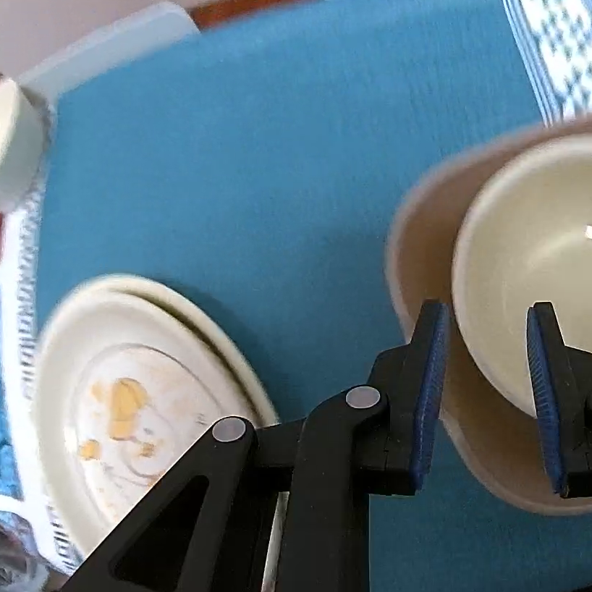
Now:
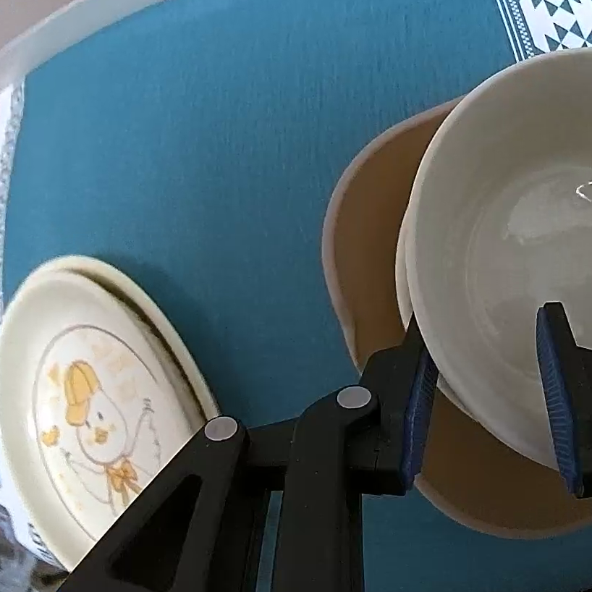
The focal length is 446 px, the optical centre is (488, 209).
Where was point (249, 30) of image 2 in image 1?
[288, 70]
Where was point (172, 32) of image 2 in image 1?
[210, 67]
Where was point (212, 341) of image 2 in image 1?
[263, 359]
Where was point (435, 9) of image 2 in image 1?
[463, 55]
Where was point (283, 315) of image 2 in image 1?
[332, 335]
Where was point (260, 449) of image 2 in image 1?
on the gripper
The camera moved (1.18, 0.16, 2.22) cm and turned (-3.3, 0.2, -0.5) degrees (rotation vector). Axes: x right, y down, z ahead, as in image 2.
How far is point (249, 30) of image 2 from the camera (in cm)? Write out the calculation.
In image 1: (288, 70)
Lens distortion: too large to triangulate
Depth by eye ≈ 18.6 cm
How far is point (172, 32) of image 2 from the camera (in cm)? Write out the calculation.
In image 1: (210, 67)
Lens distortion: too large to triangulate
Depth by eye ≈ 18.4 cm
